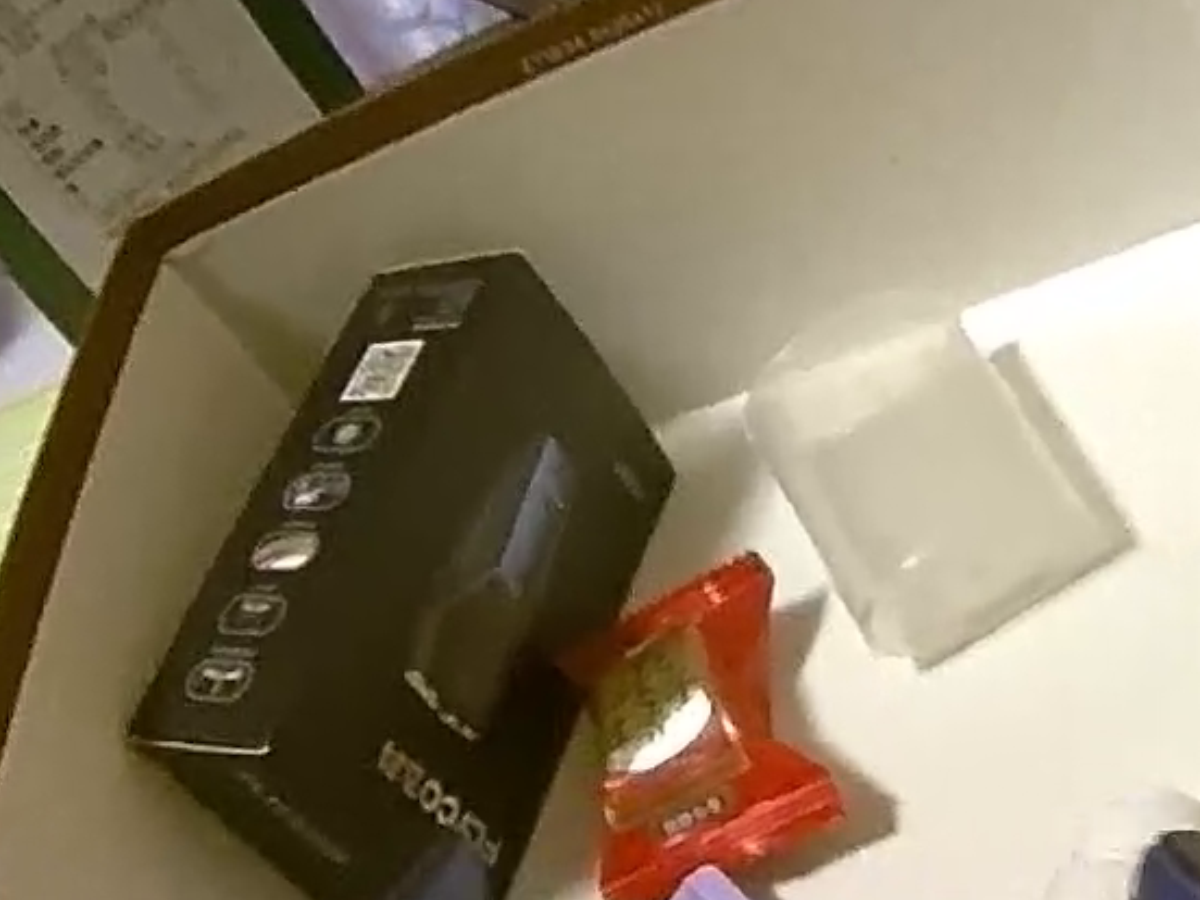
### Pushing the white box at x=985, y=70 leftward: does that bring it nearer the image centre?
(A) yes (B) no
A

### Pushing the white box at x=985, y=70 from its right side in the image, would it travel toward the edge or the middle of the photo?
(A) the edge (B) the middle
B

